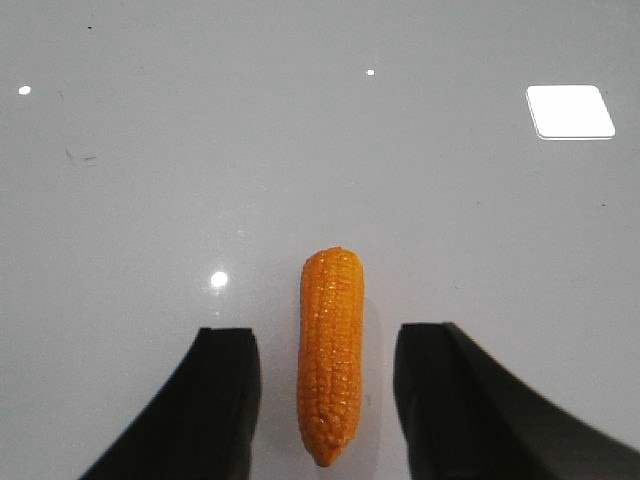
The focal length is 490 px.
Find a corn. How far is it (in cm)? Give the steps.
Pixel: (332, 287)
Edges: (299, 356), (360, 357)
Apparent size = sqrt((360 - 299)**2 + (357 - 356)**2) = 61 px
Physical size ~ 3.7 cm
Depth = focal length * physical size / apparent size = 490 * 3.7 / 61 = 29.7 cm
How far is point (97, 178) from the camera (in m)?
0.445
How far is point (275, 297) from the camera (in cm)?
36.6
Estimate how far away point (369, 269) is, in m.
0.376
